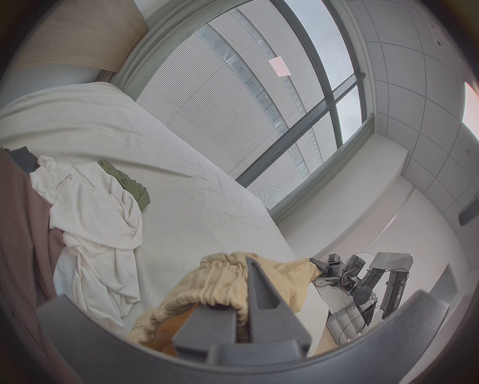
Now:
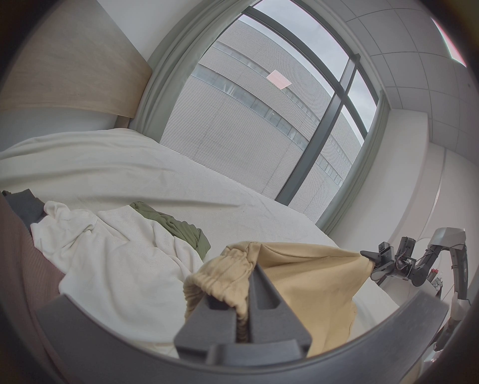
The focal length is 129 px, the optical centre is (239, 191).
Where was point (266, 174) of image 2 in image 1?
[232, 153]
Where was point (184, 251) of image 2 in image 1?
[128, 200]
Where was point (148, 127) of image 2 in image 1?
[128, 84]
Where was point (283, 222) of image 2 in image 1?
[230, 200]
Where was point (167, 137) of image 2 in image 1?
[145, 96]
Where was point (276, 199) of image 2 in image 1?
[237, 178]
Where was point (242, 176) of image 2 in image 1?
[209, 150]
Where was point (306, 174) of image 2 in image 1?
[270, 163]
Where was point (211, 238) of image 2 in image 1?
[154, 197]
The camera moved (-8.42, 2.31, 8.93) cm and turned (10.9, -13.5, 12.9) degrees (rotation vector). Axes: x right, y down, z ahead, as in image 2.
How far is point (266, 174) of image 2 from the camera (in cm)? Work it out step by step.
In image 1: (232, 153)
Lens distortion: small
Corrected for the turn = (232, 153) rotated by (-10.9, 13.5, -12.9) degrees = (257, 177)
Disparity in x = 257 − 266 = -9 px, too small to triangulate
Estimated depth ≈ 131.0 cm
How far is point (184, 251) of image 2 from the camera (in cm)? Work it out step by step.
In image 1: (128, 200)
Lens distortion: too large to triangulate
Estimated depth ≈ 16.4 cm
